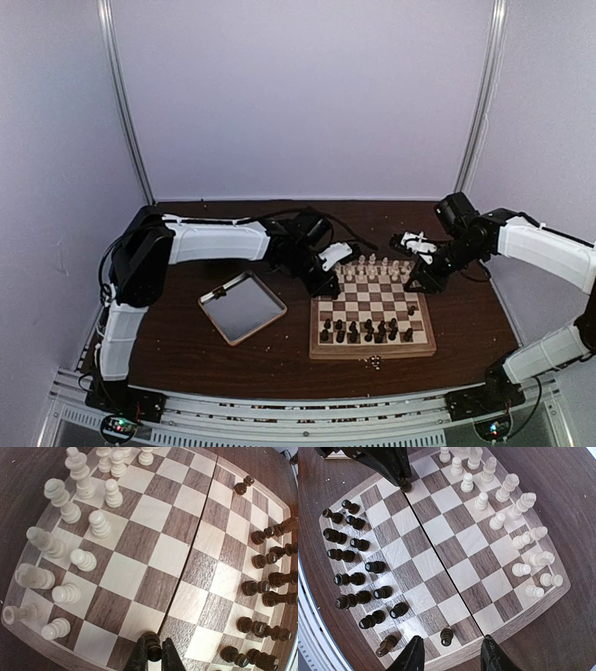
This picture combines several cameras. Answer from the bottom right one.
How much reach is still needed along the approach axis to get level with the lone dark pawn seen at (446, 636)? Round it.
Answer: 5 cm.
